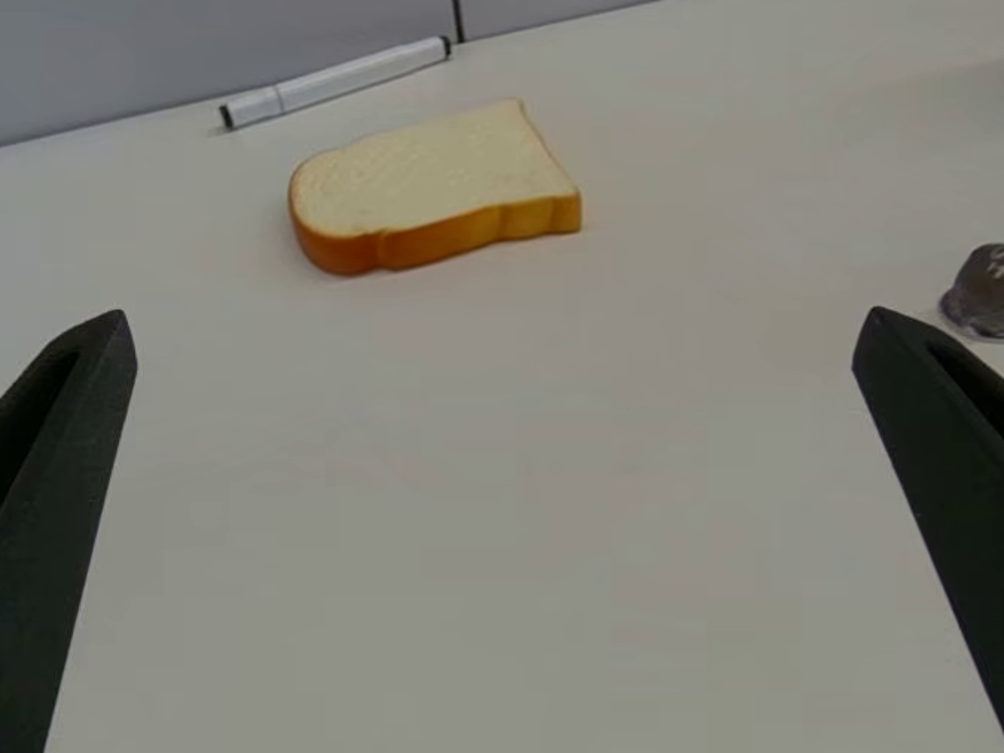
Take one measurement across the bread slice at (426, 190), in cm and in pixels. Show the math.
Physical span ~ 13.0 cm
Edge pixels: (292, 220), (555, 162)
Span in pixels = sqrt((555 - 292)**2 + (220 - 162)**2) = 269 px
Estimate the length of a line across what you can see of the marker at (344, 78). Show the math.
Physical span ~ 15.4 cm
Edge pixels: (222, 116), (451, 45)
Span in pixels = sqrt((451 - 222)**2 + (116 - 45)**2) = 240 px
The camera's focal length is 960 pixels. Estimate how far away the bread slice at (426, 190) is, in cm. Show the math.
Depth = focal length * physical span / span in pixels = 960 * 13.0 / 269 = 46.4 cm
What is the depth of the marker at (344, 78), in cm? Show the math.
Depth = focal length * physical span / span in pixels = 960 * 15.4 / 240 = 61.6 cm
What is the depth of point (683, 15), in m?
0.620
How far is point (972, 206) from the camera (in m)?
0.425
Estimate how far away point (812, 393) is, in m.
0.357
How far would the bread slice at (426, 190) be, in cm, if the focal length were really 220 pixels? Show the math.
Depth = focal length * physical span / span in pixels = 220 * 13.0 / 269 = 10.6 cm
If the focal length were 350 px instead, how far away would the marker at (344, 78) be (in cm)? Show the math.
Depth = focal length * physical span / span in pixels = 350 * 15.4 / 240 = 22.5 cm
